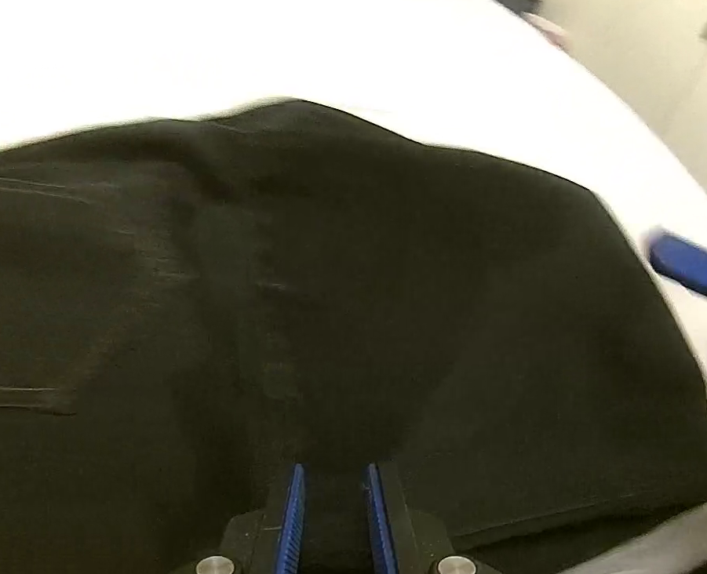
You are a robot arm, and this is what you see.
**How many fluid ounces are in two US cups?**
16 fluid ounces

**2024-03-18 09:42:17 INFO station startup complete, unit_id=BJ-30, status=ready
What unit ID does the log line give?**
BJ-30

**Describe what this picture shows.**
A gripper with two blue-lined fingers is over a dark piece of fabric spread on a white surface, with another blue object at the right edge.

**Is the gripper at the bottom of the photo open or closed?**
Open

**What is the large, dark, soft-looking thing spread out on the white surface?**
A piece of dark fabric

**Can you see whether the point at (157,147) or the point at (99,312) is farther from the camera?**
point at (157,147)

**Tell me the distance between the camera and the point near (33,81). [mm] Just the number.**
285

